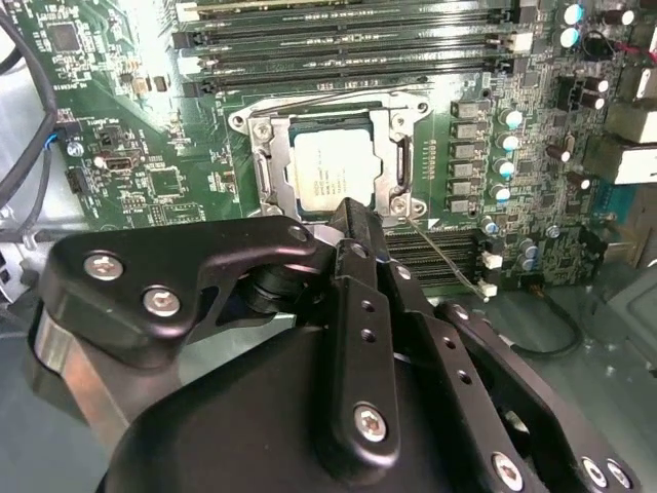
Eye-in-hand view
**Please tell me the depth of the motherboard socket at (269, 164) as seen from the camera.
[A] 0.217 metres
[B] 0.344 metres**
A

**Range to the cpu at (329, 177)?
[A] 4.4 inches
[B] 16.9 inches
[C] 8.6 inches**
C

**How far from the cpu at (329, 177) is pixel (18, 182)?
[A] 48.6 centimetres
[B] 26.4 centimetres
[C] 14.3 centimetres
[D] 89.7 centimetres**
C

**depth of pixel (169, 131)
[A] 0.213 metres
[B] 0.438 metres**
A

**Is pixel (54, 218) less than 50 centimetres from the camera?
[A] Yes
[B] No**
A

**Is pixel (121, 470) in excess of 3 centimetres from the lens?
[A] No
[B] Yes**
B

